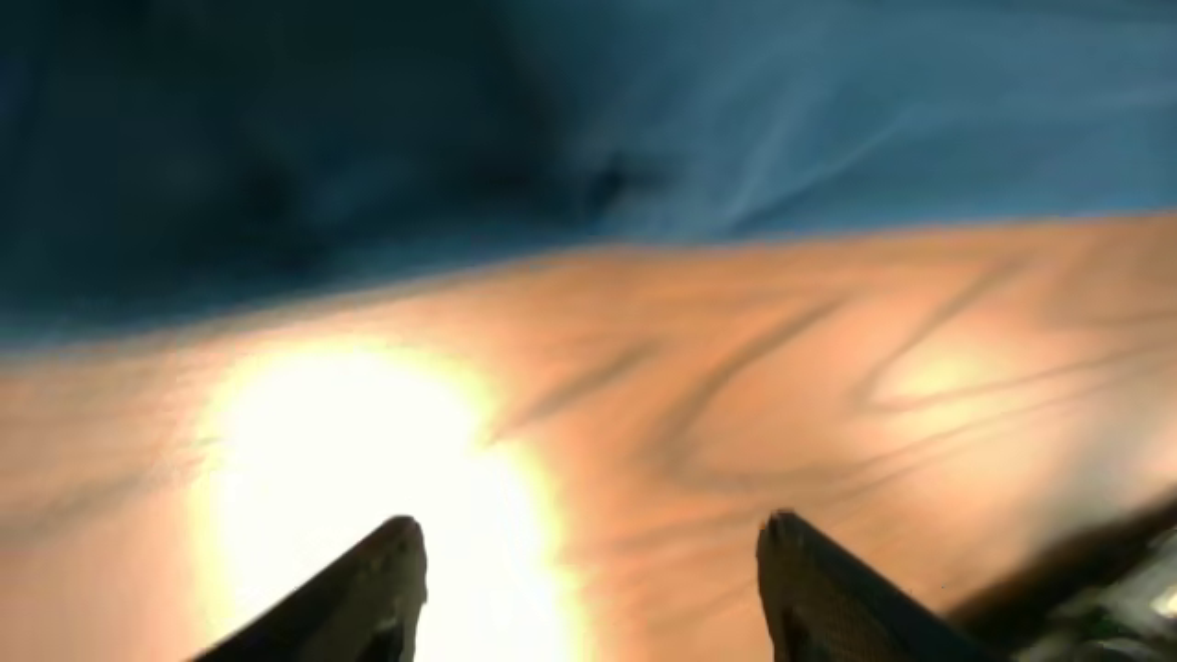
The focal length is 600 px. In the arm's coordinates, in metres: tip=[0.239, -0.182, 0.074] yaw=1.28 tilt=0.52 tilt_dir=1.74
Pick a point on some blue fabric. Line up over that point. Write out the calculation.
Blue fabric: pixel (271, 148)
Where the gripper would land: (453, 388)
Error right in the image ≈ -0.040 m
Error up in the image ≈ 0.063 m
Image right, in the arm's axes = (cos(yaw), sin(yaw)) = (cos(1.28), sin(1.28)) = (0.287, 0.958)
Image up, in the arm's axes = (-sin(yaw), cos(yaw)) = (-0.958, 0.287)
Move = error right * image right + error up * image up = -0.040 * (0.287, 0.958) + 0.063 * (-0.958, 0.287) = (-0.072, -0.020) m
New position = tip + move = (0.239, -0.182) + (-0.072, -0.020) = (0.167, -0.202) m
Distance to move = sqrt((-0.072)^2 + (-0.020)^2) = 0.075 m
Lined up already (within 0.02 m)? 0.075 >= 0.02, so no
